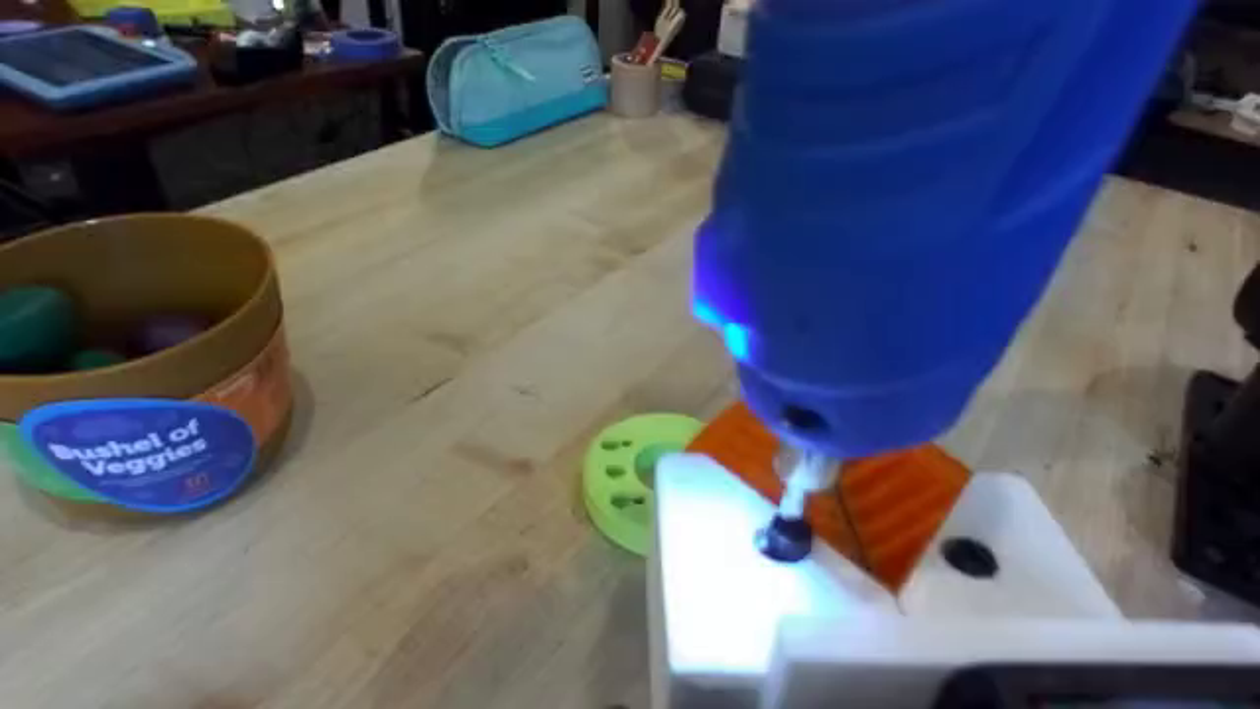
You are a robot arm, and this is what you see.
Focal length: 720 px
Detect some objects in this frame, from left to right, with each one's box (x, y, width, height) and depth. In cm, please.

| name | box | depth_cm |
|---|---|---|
| tablet | [0, 26, 197, 84] | 105.6 |
| brown toy basket | [0, 215, 291, 301] | 38.9 |
| blue tape roll | [331, 28, 71, 33] | 134.2 |
| teal pencil case | [427, 16, 181, 132] | 74.6 |
| green plastic disc | [583, 414, 120, 141] | 37.3 |
| beige pencil cup | [610, 53, 52, 65] | 84.6 |
| blue electric screwdriver | [693, 0, 504, 492] | 8.5 |
| black plastic part | [1171, 372, 89, 233] | 39.2 |

